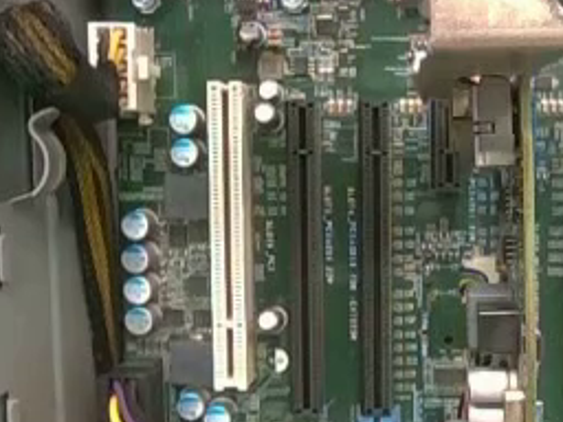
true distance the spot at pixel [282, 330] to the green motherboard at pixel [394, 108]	7.3 cm
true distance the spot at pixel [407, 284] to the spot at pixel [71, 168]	9.8 cm
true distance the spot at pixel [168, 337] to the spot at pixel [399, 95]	9.8 cm
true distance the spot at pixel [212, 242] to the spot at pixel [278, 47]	5.9 cm
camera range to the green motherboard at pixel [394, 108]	24.9 cm
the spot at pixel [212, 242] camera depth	24.5 cm
